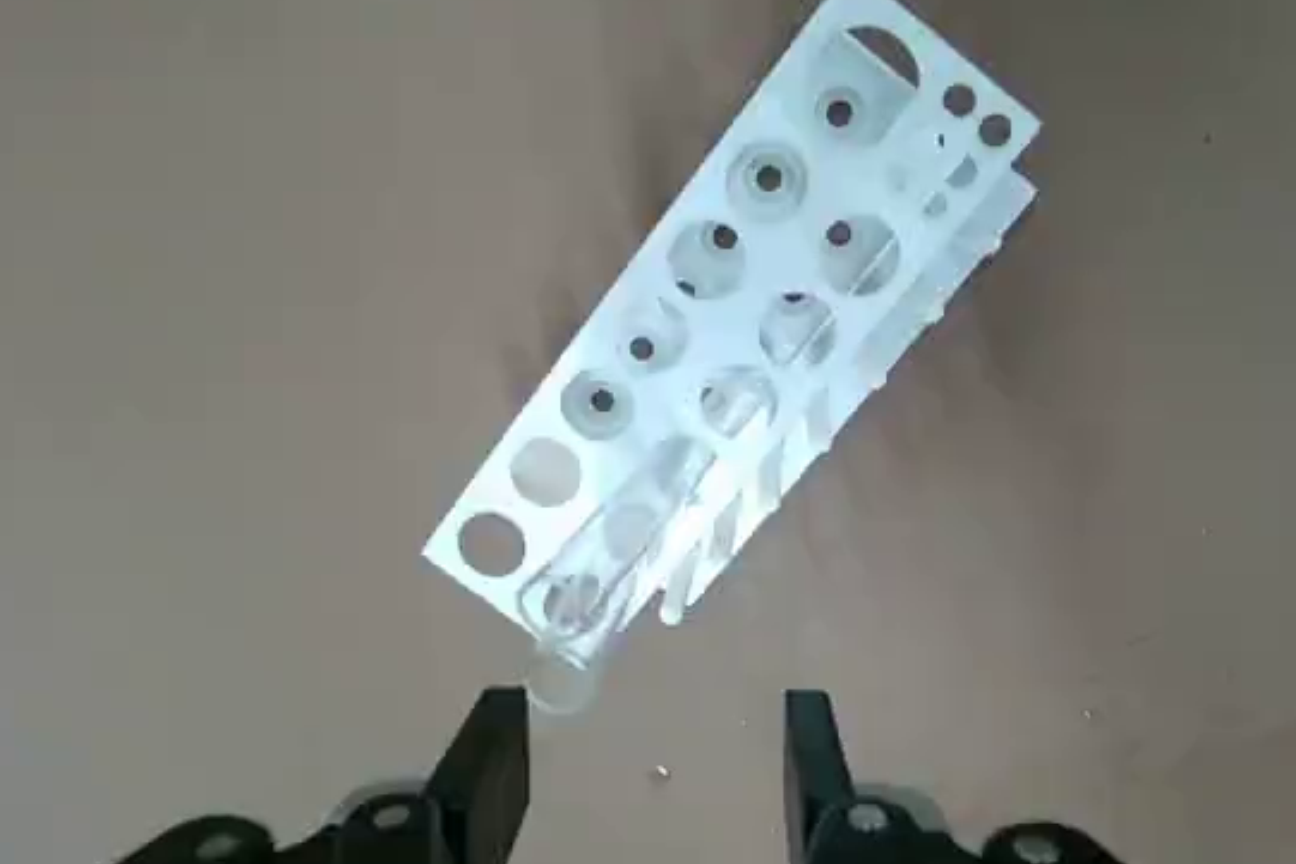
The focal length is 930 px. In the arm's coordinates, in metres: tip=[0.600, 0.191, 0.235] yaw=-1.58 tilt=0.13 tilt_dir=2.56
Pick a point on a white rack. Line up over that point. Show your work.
White rack: at (731, 300)
Where the gripper would land: (722, 488)
Error right in the picture ≈ 0.004 m
Error up in the picture ≈ 0.060 m
Picture right, in the arm's axes = (cos(yaw), sin(yaw)) = (cos(-1.58), sin(-1.58)) = (-0.009, -1.000)
Picture up, in the arm's axes = (-sin(yaw), cos(yaw)) = (1.000, -0.009)
Move = error right * picture right + error up * picture up = 0.004 * (-0.009, -1.000) + 0.060 * (1.000, -0.009) = (0.060, -0.005) m
New position = tip + move = (0.600, 0.191) + (0.060, -0.005) = (0.660, 0.186) m
Length of the move = sqrt(0.060^2 + (-0.005)^2) = 0.060 m
Lined up already (within 0.02 m)? 0.060 >= 0.02, so no
